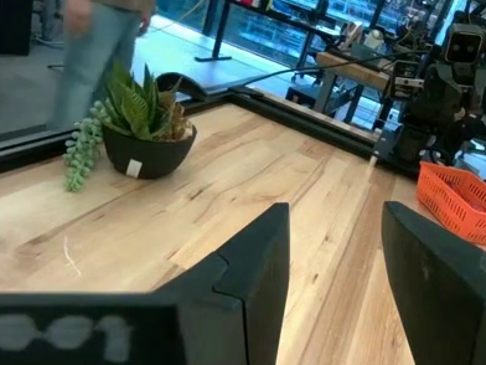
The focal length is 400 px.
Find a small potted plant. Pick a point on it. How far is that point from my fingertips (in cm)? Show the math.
Where the fingertips would meet: pixel (341, 221), depth ≈ 11.0 cm
Small potted plant: pixel (143, 128), depth ≈ 40.9 cm
Forward = object depth − fingertip depth = 40.9 − 11.0 = 29.9 cm
Right of the fingertips ≈ -17.4 cm
Down from the fingertips ≈ -4.2 cm
Distance = √(forward² + right² + down²) = √(29.9² + (-17.4)² + (-4.2)²) = 34.8 cm
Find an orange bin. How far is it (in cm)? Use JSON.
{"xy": [472, 210], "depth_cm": 53.0}
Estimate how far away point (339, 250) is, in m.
0.45
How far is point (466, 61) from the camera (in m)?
0.57
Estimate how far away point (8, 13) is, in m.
2.82
